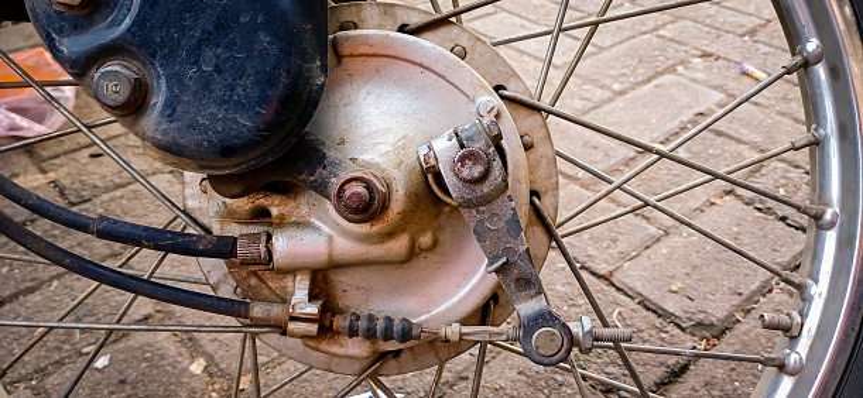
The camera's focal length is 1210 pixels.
**So how far away from us is the paving stone at x=711, y=267 in this picture in centimeters?**
83.0cm

**What's the distance to the metal bracket at x=497, y=230 from the camera position in centimeters?**
49.9cm

**How far is the hex bolt at x=117, y=88 from me, looking through this camera in centimeters?**
46.6cm

**Distance of pixel x=410, y=229 from the lens in centimeters?**
52.5cm

**I want to know how far pixel x=358, y=65 is from the camera. [centimeters]**
52.6cm

